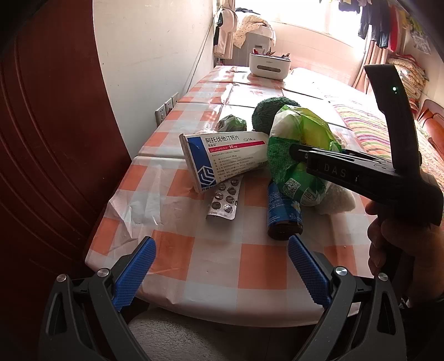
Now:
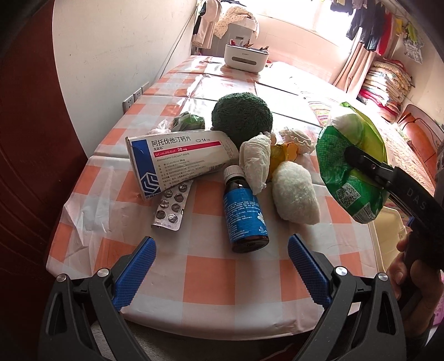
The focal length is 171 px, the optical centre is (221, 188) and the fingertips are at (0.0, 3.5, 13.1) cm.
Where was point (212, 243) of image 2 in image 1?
[262, 232]
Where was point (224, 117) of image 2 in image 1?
[265, 119]
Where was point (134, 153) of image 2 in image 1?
[190, 148]
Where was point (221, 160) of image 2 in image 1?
[267, 157]
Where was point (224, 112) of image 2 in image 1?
[265, 115]
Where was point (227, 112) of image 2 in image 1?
[268, 114]
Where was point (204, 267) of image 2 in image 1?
[257, 254]
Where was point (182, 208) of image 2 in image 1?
[235, 199]
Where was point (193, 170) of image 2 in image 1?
[244, 165]
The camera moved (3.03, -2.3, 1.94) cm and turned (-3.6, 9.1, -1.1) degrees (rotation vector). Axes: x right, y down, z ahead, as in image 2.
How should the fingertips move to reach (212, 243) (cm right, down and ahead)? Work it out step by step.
In image 1: (262, 232)
Lens distortion: small
Corrected for the turn = (262, 232) rotated by (3.6, -9.1, 1.1) degrees = (233, 220)
Parallax in y = 220 - 243 = -23 px
Pixels from centre = 220 - 188 = 32 px
Depth = (focal length * move down - pixels from centre * move ahead) / parallax = (171 * (-2.3) - 32 * 1.94) / (-23) = (-393.3 - 62.08) / (-23) = -455.38 / (-23) = 19.8 cm
Right of the camera: about -1.2 cm
Down from the camera: about 6.5 cm
From the fingertips = (right, down, depth) - fingertips = (-1.2, 6.5, 19.8) - (0.0, 3.5, 13.1) = (-1.2, 3.0, 6.7) cm
Between the fingers? no
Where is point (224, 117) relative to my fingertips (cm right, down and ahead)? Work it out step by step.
In image 1: (265, 119)
Lens distortion: too large to triangulate
Depth by eye: about 25.3 cm
Right of the camera: about 0.4 cm
Down from the camera: about -11.3 cm
From the fingertips = (right, down, depth) - fingertips = (0.4, -11.3, 25.3) - (0.0, 3.5, 13.1) = (0.4, -14.8, 12.2) cm
Between the fingers? no
